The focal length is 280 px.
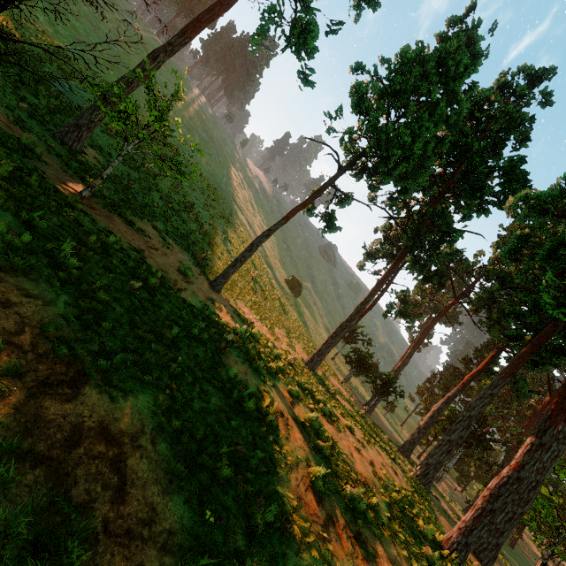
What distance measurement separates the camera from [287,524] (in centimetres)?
500

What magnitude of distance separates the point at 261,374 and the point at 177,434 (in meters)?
5.04

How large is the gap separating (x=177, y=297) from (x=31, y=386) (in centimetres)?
588

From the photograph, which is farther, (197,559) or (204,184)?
(204,184)

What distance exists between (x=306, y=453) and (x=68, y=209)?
370 inches

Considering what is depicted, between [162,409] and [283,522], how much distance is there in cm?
301

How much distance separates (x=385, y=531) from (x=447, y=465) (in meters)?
33.4

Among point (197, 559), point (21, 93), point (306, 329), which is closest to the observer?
point (197, 559)

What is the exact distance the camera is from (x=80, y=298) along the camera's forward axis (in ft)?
17.2

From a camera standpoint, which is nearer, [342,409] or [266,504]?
[266,504]

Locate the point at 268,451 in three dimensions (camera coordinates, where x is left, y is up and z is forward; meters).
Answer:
(0.33, -3.79, 6.36)

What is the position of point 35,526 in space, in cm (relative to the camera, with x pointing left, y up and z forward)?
(231, -228, 264)

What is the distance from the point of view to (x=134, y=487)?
11.7 feet

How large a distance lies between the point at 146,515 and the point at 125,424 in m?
1.16

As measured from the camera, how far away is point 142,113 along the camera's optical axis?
32.4 metres

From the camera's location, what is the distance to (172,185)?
25.7m

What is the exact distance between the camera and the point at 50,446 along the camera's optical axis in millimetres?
3164

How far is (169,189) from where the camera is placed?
2414 cm

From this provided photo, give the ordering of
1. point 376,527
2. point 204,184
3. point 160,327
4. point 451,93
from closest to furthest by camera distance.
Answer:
point 160,327 → point 376,527 → point 451,93 → point 204,184

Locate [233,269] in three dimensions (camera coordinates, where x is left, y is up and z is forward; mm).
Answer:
(3065, 841, 17359)

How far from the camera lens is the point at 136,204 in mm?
16266

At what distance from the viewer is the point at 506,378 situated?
63.7ft

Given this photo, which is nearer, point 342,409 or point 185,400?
point 185,400
